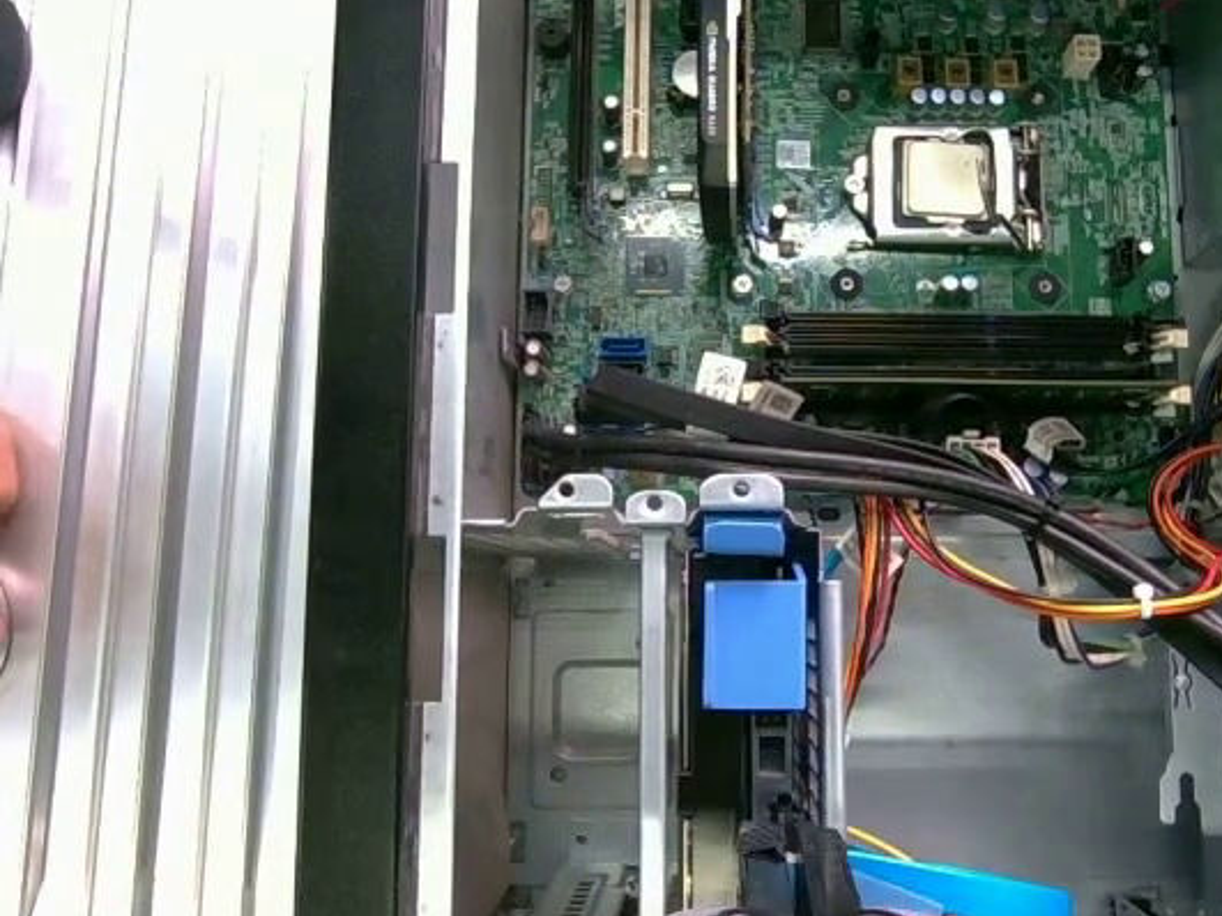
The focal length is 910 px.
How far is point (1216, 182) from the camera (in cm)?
33.0
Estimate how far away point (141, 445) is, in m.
0.346
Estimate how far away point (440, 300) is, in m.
0.181
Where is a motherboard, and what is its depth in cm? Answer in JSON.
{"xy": [852, 185], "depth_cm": 34.3}
